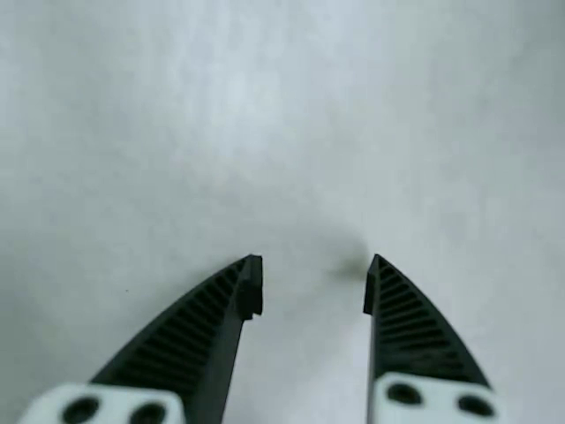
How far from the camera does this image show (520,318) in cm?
12.7

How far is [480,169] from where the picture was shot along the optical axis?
123 mm

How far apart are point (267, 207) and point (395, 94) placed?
2.11 inches

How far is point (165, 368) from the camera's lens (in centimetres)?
8.5

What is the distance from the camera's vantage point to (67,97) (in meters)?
0.133

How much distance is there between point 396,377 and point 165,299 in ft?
0.284

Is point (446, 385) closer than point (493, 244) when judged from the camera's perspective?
Yes

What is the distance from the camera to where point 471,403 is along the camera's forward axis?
0.072m

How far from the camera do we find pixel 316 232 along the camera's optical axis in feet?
0.425

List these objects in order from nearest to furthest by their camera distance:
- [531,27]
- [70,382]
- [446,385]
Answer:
[446,385]
[531,27]
[70,382]

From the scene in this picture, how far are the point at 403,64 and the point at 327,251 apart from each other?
6.2cm

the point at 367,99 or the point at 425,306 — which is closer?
the point at 425,306

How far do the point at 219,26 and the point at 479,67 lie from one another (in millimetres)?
81

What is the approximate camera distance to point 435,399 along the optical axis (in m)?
0.070

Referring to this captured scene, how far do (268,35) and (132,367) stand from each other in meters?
0.101

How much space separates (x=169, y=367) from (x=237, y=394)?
6.0 centimetres

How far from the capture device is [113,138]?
13.3 centimetres

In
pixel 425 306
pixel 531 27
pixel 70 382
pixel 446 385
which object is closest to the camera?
pixel 446 385

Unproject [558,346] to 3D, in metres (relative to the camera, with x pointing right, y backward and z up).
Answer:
(0.088, -0.127, -0.043)

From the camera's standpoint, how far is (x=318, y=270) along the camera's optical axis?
0.131 meters

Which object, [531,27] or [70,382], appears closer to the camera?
[531,27]

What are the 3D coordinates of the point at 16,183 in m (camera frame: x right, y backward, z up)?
(-0.092, -0.137, 0.010)

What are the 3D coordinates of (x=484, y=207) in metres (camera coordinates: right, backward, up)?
(0.063, -0.124, 0.001)
